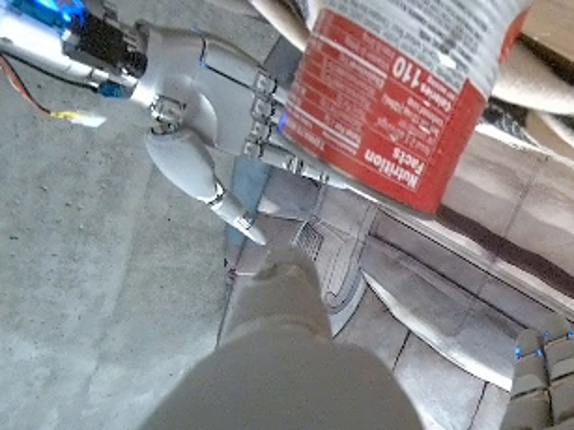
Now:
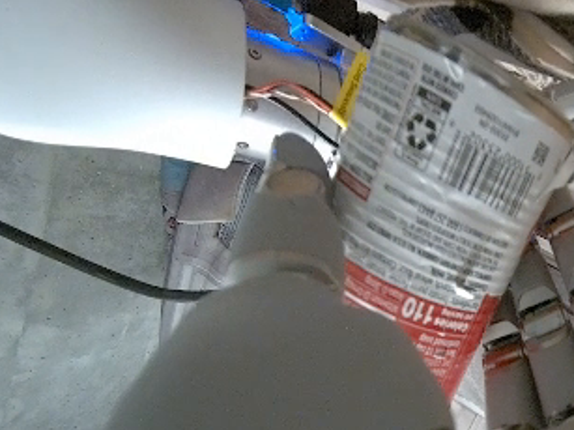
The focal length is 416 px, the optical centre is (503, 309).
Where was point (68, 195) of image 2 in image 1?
[145, 249]
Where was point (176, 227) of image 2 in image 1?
[235, 278]
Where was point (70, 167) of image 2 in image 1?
[149, 225]
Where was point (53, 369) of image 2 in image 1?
[117, 405]
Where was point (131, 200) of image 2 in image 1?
[198, 254]
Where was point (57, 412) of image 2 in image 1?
out of view
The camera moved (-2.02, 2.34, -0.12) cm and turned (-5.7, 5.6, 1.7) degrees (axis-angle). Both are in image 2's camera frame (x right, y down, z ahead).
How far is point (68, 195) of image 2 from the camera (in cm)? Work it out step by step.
Match in image 1: (145, 249)
Lens distortion: small, but non-square pixels can throw off triangulation
Depth ≈ 81.9 cm
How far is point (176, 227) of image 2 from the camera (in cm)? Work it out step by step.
Match in image 1: (235, 278)
Lens distortion: small, but non-square pixels can throw off triangulation
Depth ≈ 95.5 cm
